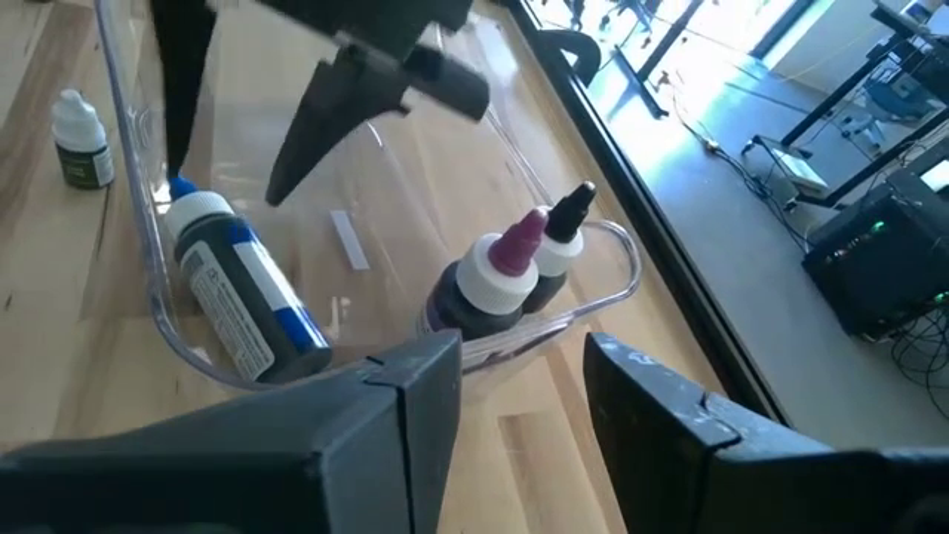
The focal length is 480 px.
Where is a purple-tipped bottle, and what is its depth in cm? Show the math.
Location: (485, 284)
Opposite edges: (458, 261), (527, 296)
Size in pixels = √((527 - 458)² + (296 - 261)²) = 77 px
Physical size ≈ 2.8 cm
Distance = focal length × physical size / size in pixels = 480 × 2.8 / 77 = 17.5 cm
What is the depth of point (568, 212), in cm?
18.8
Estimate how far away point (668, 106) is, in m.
3.036
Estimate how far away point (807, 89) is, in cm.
430.2
